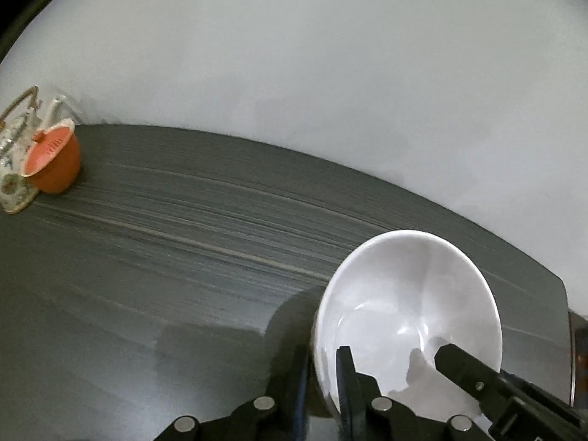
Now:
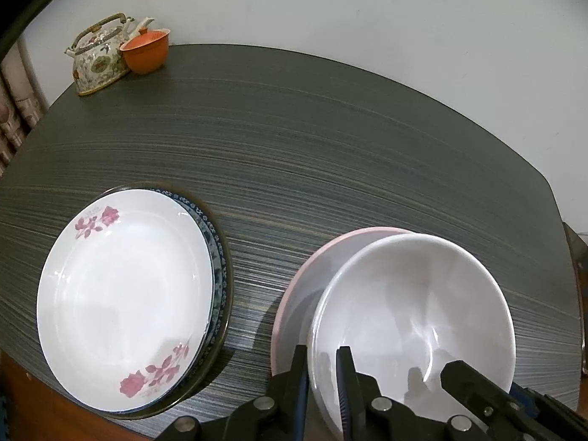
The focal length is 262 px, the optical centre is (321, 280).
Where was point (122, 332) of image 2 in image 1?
out of view
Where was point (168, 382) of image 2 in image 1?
out of view
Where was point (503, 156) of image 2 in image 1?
[525, 290]
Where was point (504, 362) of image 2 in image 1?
moved
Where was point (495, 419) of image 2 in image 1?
on the gripper
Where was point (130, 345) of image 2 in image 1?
out of view
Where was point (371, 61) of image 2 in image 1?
[369, 164]
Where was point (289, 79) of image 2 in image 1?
[233, 234]
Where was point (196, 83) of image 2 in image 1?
[105, 246]
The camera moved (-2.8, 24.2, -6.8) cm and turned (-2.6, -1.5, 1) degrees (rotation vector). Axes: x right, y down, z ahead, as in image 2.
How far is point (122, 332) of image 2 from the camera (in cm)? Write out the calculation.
Match in image 1: out of view, so can't triangulate
Depth by eye ≈ 15.5 cm
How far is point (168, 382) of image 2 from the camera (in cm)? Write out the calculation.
Match in image 1: out of view, so can't triangulate
Depth by eye ≈ 13.8 cm
